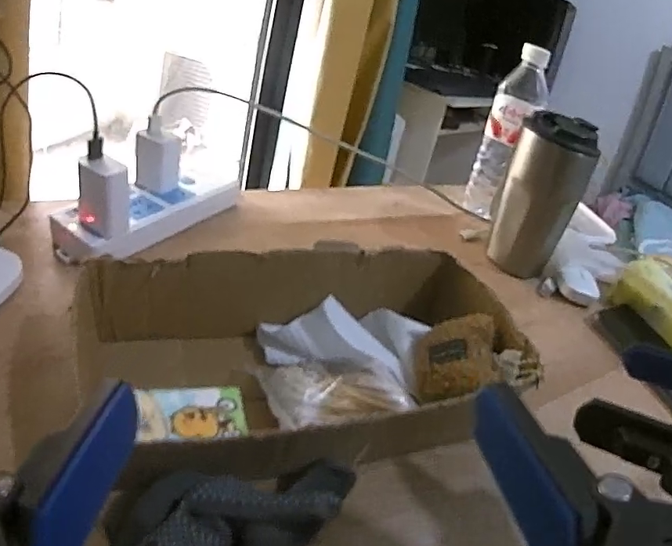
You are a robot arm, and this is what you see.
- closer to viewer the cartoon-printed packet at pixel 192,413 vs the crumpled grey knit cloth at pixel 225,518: crumpled grey knit cloth
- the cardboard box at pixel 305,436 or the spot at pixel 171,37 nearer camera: cardboard box at pixel 305,436
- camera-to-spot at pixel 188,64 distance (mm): 1610
